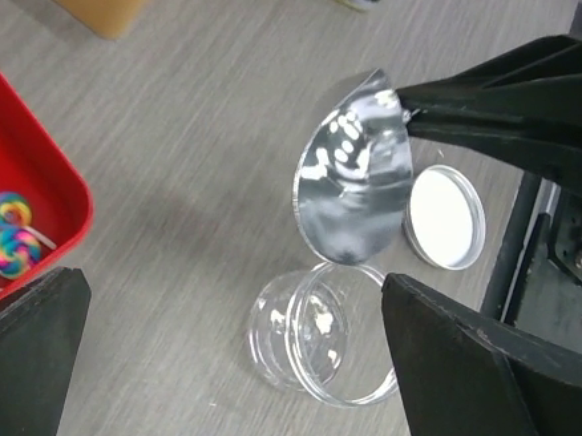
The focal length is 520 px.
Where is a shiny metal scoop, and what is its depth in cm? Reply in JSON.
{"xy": [352, 186], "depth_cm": 22.2}
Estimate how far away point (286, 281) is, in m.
0.348
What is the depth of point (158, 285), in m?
0.308
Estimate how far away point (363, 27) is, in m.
0.432
